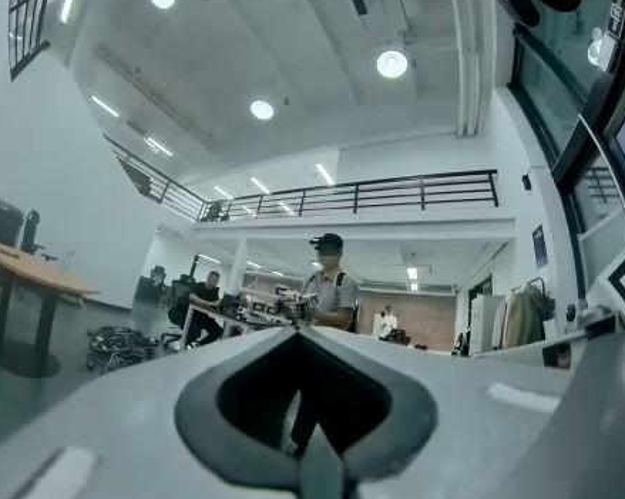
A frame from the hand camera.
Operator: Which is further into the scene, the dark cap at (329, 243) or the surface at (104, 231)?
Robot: surface at (104, 231)
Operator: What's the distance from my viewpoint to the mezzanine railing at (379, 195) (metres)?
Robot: 3.798
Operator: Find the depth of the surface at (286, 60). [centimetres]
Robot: 338.5
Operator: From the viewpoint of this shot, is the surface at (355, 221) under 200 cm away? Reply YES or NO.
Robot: NO.
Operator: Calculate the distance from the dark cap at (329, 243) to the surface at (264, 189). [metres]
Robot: 6.646
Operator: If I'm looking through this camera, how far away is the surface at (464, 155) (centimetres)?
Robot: 326.8
